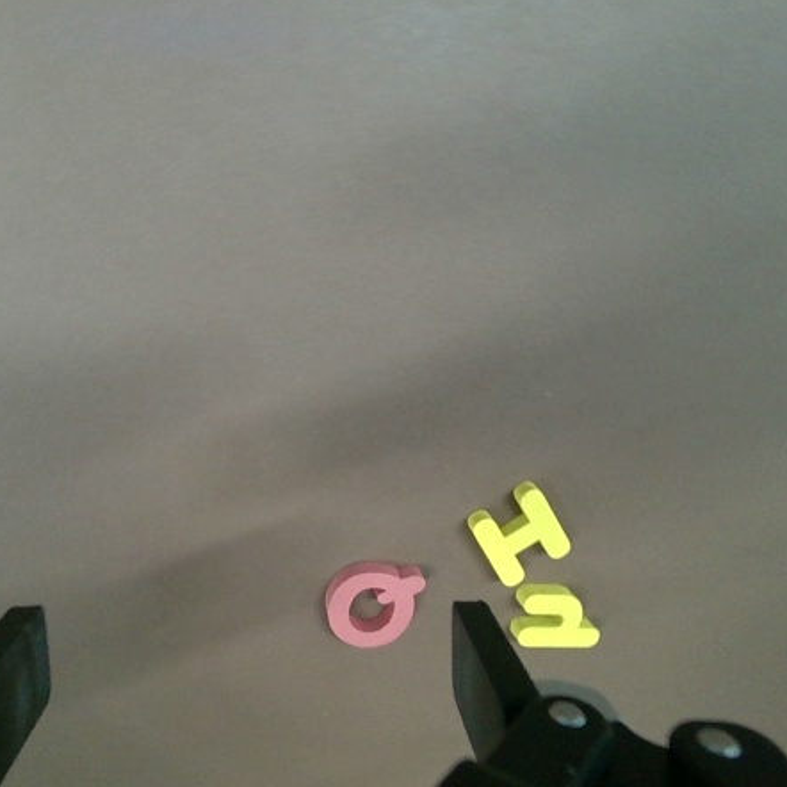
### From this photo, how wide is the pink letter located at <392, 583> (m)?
It measures about 0.033 m.

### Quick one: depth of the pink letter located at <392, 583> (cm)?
The camera is 25.3 cm from the pink letter located at <392, 583>.

